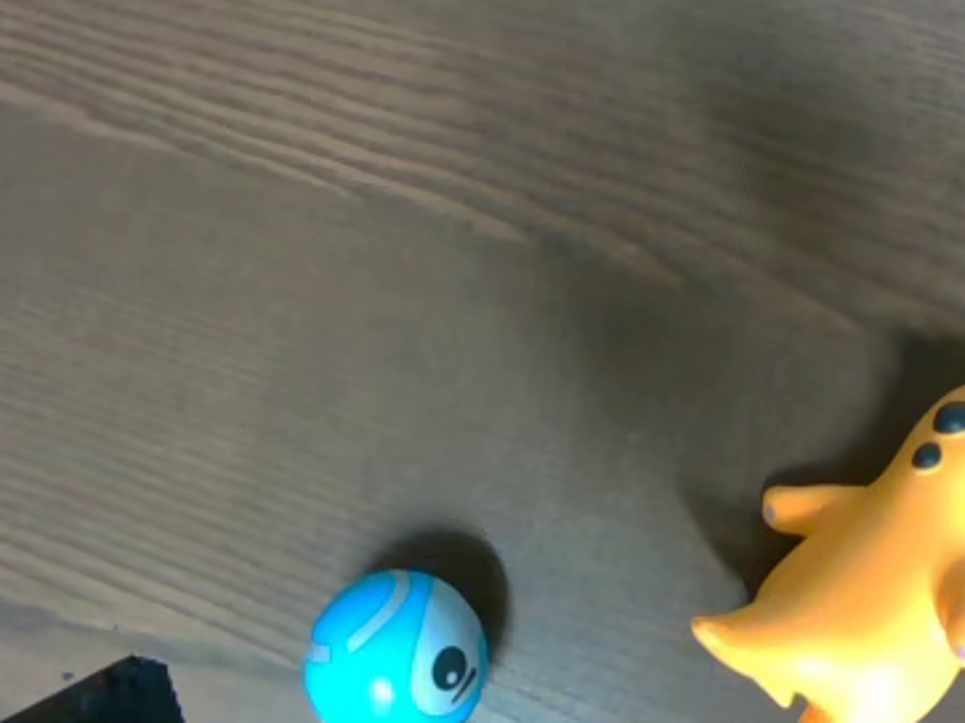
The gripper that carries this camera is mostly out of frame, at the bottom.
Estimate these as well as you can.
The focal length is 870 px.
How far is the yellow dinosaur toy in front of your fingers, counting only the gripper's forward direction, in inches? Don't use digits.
Five inches.
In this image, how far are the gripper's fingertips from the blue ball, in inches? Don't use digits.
Seven inches.
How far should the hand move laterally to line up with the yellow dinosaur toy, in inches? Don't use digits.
Right by four inches.
